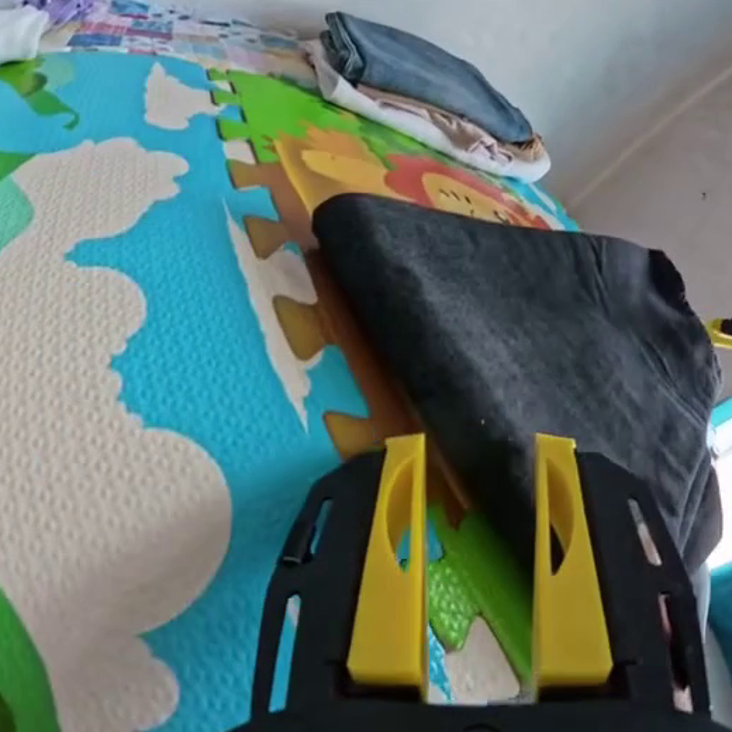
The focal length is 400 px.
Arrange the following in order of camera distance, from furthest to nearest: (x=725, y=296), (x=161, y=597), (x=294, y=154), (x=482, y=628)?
(x=725, y=296) → (x=294, y=154) → (x=482, y=628) → (x=161, y=597)

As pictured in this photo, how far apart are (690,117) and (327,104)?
1.852 meters

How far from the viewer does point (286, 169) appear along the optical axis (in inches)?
15.68

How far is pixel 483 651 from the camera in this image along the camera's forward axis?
6.63 inches

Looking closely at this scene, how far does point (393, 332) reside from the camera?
239 millimetres

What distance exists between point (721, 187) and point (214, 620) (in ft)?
7.123

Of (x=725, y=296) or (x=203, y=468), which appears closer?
(x=203, y=468)

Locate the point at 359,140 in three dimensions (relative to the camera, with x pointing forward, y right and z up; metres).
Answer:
(0.549, -0.028, 0.328)

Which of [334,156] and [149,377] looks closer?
[149,377]

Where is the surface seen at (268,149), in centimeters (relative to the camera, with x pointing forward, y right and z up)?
(41.0, -11.8, 23.2)

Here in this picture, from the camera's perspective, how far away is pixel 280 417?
216 mm

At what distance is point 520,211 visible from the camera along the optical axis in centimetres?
71.8

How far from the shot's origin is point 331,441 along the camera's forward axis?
8.57 inches

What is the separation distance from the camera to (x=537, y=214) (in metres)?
0.773

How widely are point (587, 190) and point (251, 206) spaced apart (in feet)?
6.418

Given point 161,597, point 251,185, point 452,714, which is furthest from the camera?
point 251,185

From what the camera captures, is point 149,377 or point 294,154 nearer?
point 149,377

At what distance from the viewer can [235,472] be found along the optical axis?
18.5 centimetres

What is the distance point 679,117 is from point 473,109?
5.103 ft

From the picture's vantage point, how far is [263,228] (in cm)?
31.7

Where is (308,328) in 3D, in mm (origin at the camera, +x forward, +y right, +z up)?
(267, -38, 25)

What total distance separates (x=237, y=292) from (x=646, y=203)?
2000mm

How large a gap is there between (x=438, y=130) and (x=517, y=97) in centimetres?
77.7
